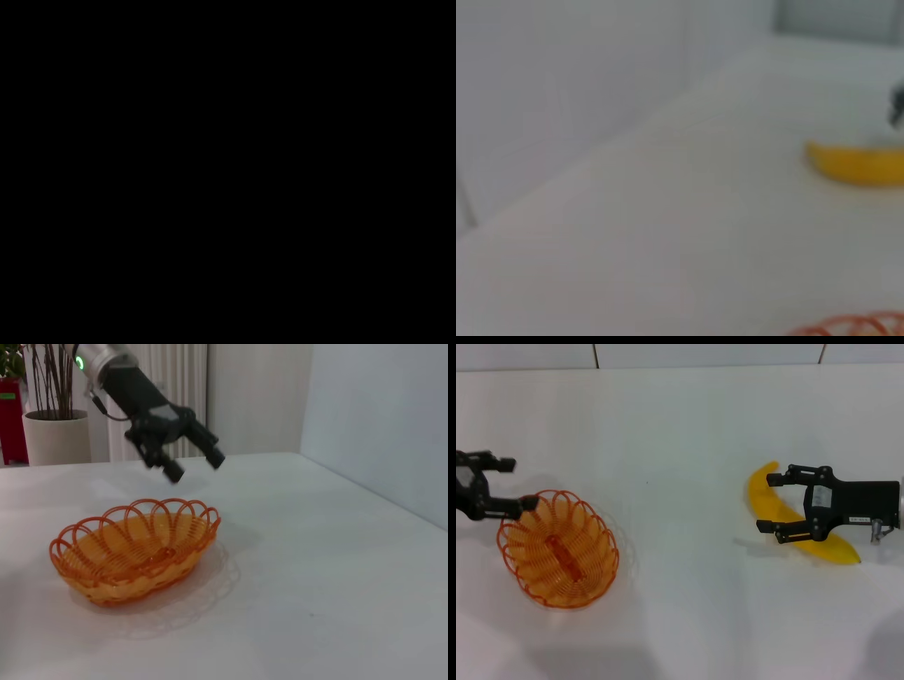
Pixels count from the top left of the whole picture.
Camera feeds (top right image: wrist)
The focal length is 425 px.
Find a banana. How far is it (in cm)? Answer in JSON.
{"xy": [859, 163], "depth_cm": 43.6}
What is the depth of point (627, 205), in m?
0.425
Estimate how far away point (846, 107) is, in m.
0.577
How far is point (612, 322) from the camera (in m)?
0.314
